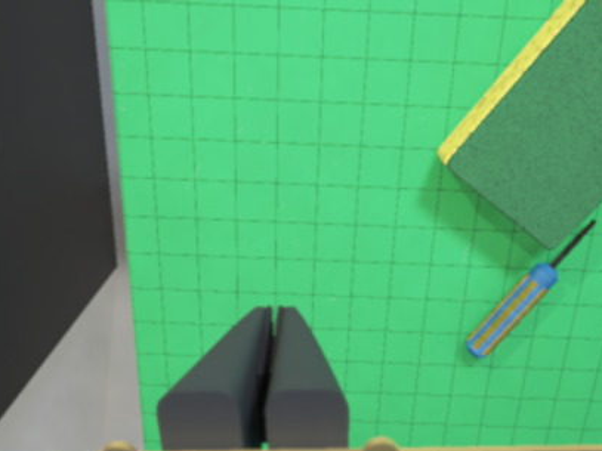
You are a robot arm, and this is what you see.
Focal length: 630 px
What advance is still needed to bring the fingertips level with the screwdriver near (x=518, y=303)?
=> About 7.0 inches.
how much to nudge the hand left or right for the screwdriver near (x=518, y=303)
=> 4.4 inches right.
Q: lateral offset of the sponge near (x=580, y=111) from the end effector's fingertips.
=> 4.8 inches right.
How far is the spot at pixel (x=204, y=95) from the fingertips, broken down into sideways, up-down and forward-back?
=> 1.8 inches left, then 0.7 inches up, then 7.6 inches forward.
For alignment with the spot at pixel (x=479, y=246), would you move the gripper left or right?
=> Right.
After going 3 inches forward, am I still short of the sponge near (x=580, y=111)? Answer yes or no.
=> Yes.
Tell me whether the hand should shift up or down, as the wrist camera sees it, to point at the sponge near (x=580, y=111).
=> Up.
